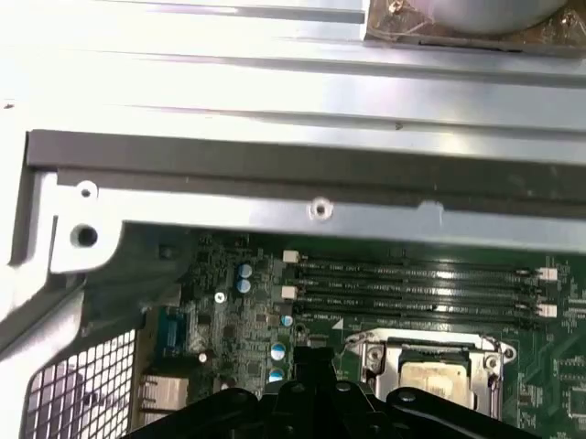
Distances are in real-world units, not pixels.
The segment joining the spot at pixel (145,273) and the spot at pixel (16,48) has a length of 23.7 cm.
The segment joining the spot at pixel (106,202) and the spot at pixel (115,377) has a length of 12.4 cm.
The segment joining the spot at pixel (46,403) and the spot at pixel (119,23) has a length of 24.9 cm.
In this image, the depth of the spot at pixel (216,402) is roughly 10.1 cm.
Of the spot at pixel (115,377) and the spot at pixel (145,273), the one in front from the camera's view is the spot at pixel (145,273).
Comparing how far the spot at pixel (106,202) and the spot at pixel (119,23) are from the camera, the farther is the spot at pixel (119,23).
